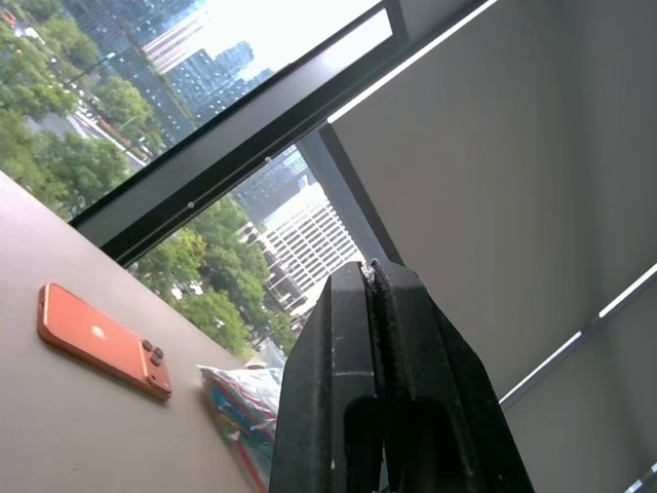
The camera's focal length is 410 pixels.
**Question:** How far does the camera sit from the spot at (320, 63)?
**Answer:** 101.9 centimeters

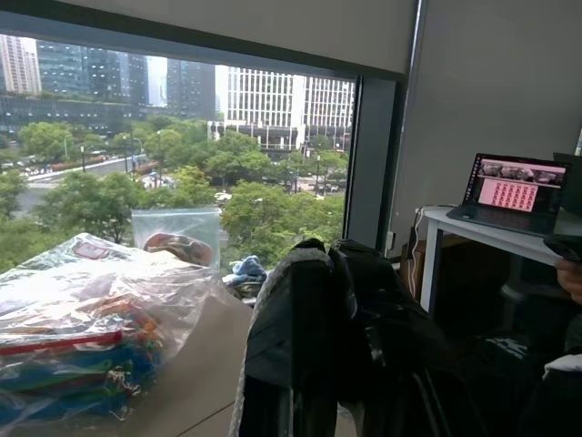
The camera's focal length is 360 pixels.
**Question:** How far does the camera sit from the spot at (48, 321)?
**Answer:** 37.5 centimeters

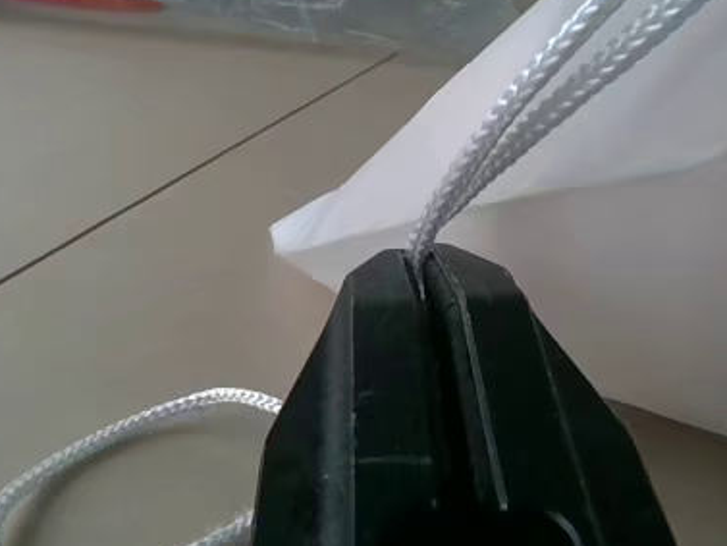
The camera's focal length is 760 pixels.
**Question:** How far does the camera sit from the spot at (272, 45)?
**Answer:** 29.8 centimeters

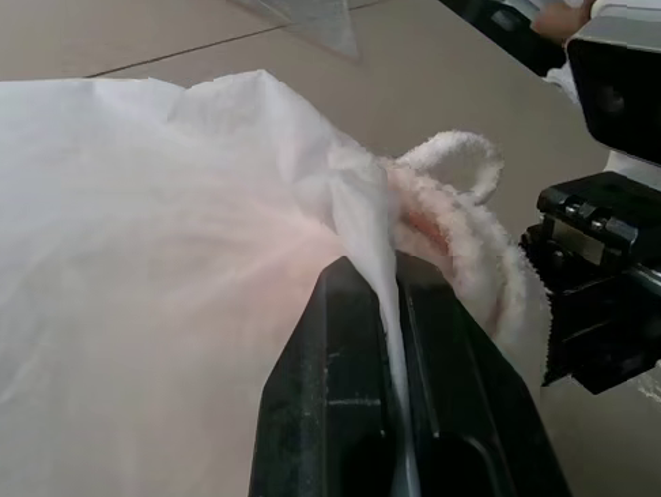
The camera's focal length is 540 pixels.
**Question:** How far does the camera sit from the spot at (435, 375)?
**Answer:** 6.4 centimeters

